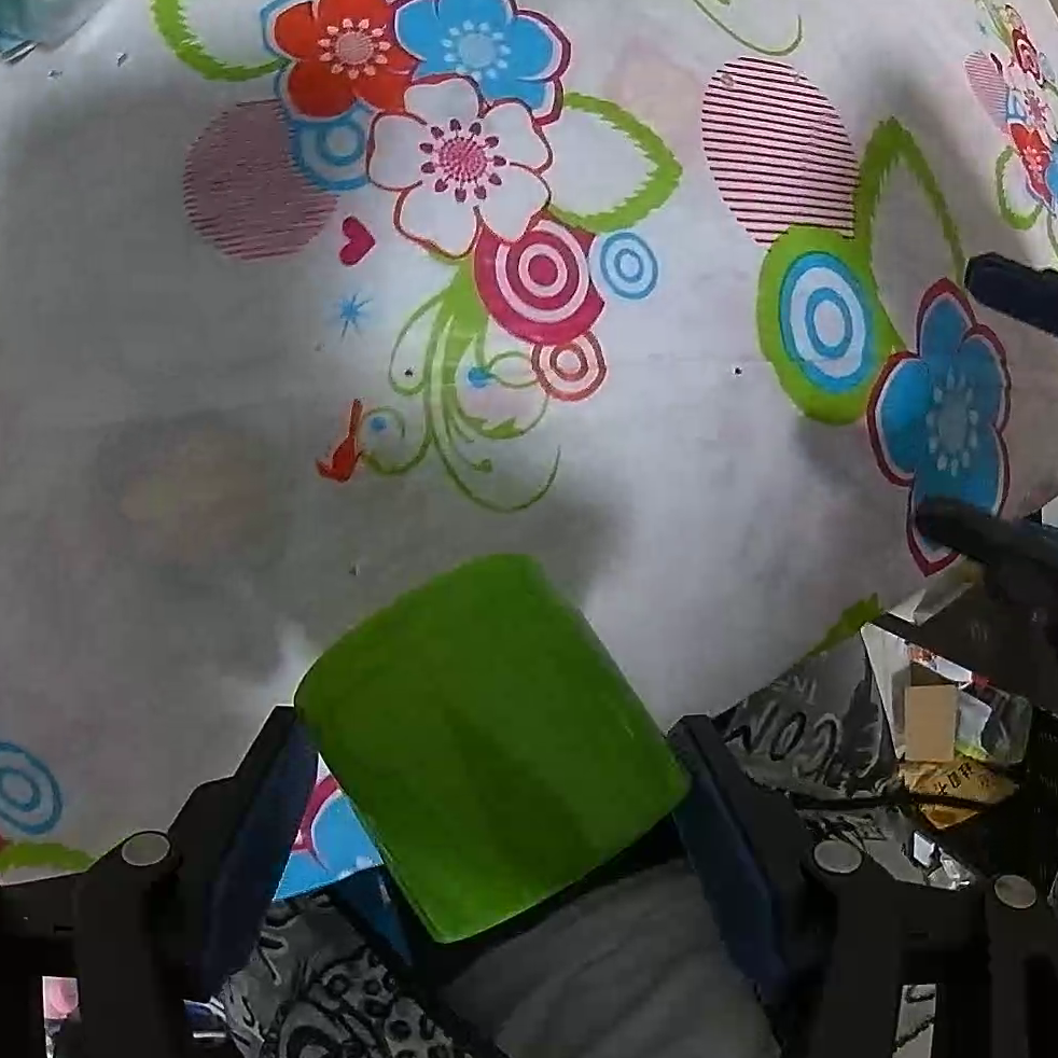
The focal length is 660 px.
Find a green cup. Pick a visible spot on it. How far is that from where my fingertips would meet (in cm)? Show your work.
Where the fingertips would meet: pixel (483, 720), depth: about 13.1 cm
Green cup: pixel (481, 731), depth: about 8.5 cm
Forward = object depth - fingertip depth = 8.5 - 13.1 = -4.6 cm
Right of the fingertips: about 0.0 cm
Down from the fingertips: about -1.1 cm
Straight-line distance = sqrt(forward^2 + right^2 + down^2) = sqrt((-4.6)^2 + 0.0^2 + (-1.1)^2) = 4.7 cm
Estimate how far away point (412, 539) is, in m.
0.144
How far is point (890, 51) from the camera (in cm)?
14.3
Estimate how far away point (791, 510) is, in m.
0.167
